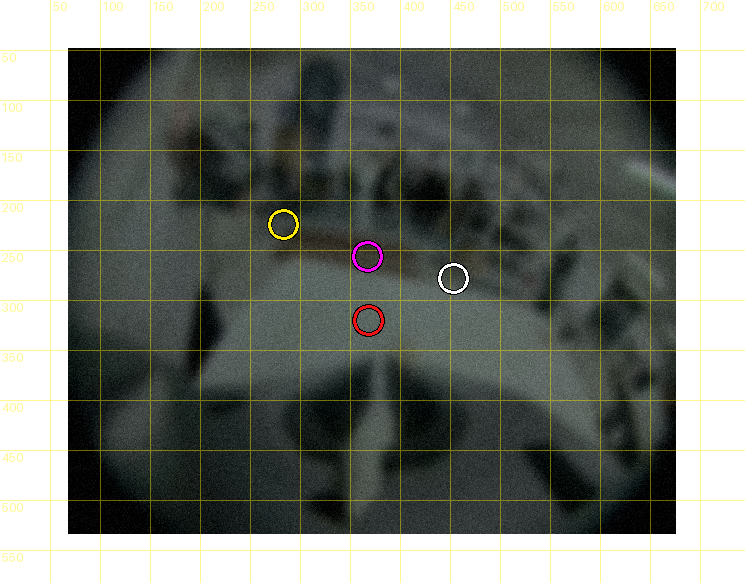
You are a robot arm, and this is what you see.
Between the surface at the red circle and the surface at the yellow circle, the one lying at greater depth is the surface at the yellow circle.
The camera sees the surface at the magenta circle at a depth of 172.0 cm.
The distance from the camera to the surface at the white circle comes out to 197.1 cm.
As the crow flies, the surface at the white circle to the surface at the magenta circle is 128.9 cm.
